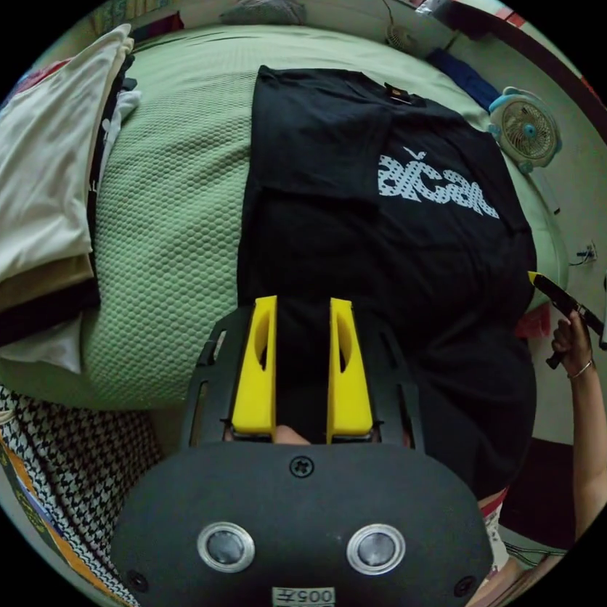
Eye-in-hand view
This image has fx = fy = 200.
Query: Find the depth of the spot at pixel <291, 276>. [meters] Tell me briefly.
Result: The camera sees the spot at pixel <291, 276> at a depth of 0.227m.
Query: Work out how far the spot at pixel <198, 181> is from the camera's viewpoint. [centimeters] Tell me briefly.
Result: The spot at pixel <198, 181> appears at a camera distance of 22.1cm.
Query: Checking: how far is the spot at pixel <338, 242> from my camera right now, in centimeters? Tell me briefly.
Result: The distance between the lens and the spot at pixel <338, 242> is 23.6cm.
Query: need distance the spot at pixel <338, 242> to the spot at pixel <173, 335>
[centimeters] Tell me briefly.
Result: The 3D distance between the spot at pixel <338, 242> and the spot at pixel <173, 335> comes to 22.0cm.
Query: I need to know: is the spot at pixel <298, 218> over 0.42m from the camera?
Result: no
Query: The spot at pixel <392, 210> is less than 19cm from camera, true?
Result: no
